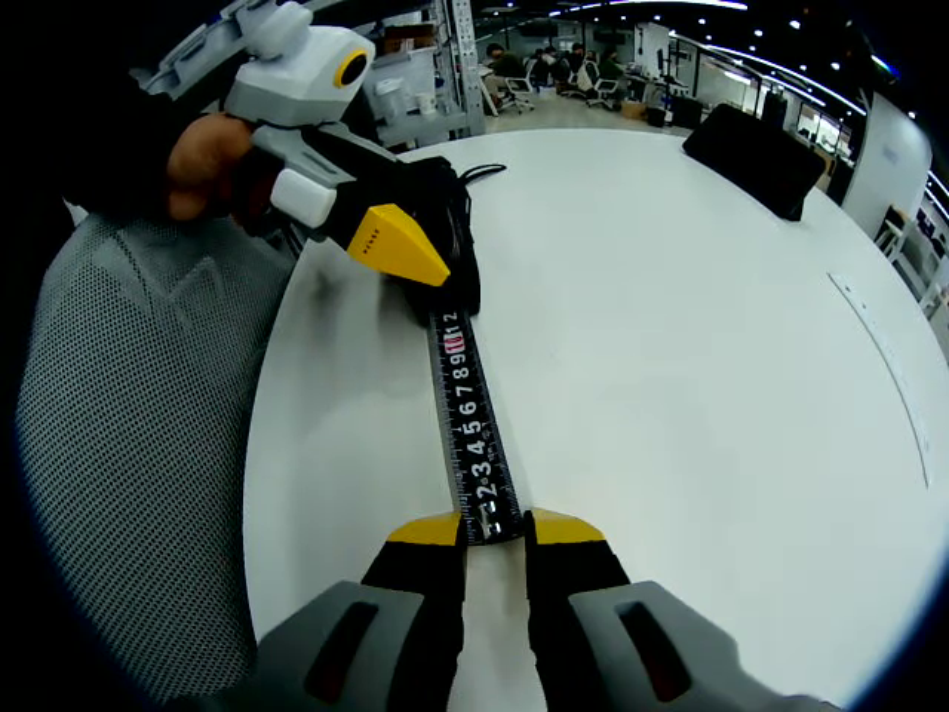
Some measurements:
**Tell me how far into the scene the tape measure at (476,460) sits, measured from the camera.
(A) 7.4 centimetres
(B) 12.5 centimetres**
(B) 12.5 centimetres

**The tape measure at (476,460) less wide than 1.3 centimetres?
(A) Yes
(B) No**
(B) No

